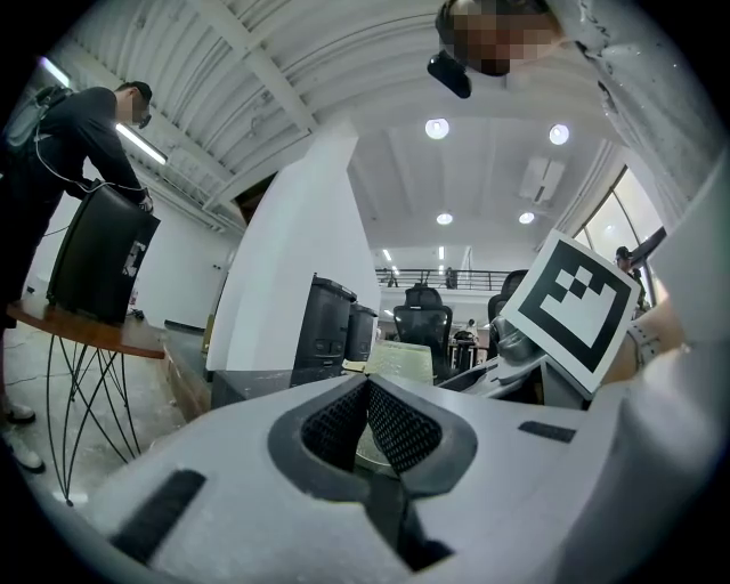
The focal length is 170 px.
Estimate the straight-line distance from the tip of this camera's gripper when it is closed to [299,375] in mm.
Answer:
276

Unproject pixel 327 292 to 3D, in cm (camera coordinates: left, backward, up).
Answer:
(29.3, -131.3, -0.8)

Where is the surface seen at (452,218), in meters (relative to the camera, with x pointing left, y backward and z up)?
(-3.093, -5.518, 2.625)

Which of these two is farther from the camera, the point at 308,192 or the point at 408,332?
the point at 408,332

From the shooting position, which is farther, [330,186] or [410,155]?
[410,155]

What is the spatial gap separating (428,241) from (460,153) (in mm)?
3745

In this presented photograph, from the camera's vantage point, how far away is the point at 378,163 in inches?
161.06

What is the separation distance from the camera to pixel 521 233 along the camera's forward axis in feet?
16.808

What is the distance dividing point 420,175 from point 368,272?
3.199 m

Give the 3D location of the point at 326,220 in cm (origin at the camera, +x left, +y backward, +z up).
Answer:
(24.0, -100.4, 43.8)

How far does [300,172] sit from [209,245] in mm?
3534

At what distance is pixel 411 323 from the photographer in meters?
1.405

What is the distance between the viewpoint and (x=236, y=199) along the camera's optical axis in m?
2.379

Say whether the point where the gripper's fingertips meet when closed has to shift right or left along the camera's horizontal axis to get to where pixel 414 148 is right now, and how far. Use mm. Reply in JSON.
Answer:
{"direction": "right", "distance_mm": 1219}

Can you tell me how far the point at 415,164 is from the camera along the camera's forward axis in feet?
12.964

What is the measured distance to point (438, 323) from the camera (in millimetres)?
1263

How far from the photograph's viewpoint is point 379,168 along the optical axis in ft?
13.855

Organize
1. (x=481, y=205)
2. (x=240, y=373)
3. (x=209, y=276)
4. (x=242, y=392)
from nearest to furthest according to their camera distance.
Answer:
(x=242, y=392) → (x=240, y=373) → (x=209, y=276) → (x=481, y=205)

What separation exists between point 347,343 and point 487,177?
5.598 meters

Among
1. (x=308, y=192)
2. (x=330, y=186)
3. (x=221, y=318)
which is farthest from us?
(x=221, y=318)

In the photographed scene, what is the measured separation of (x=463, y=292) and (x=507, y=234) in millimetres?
2901

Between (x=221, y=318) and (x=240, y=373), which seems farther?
(x=221, y=318)

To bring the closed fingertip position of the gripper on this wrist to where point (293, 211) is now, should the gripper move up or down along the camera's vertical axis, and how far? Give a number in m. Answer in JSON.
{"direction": "up", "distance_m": 0.463}

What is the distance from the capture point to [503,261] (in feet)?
19.093

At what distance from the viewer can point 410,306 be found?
1.414 metres

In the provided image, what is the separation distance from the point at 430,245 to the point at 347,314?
21.167 ft

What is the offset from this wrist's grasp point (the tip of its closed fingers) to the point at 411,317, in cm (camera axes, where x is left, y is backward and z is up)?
(-37.2, -129.3, -16.5)
